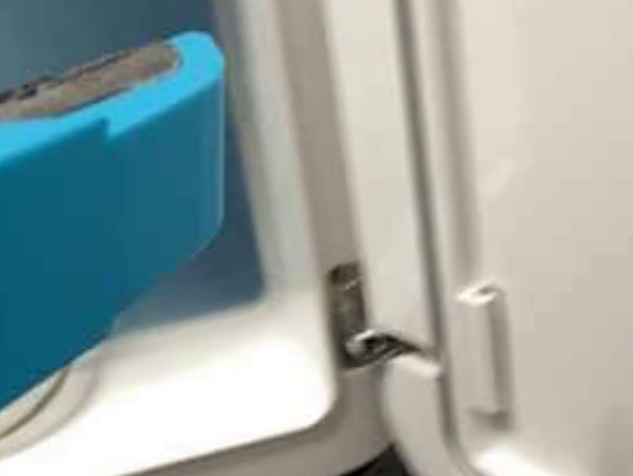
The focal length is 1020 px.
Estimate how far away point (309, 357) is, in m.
0.331
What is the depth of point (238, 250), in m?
0.392
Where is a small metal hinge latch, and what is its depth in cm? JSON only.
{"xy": [363, 345], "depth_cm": 29.3}
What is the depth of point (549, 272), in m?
0.236
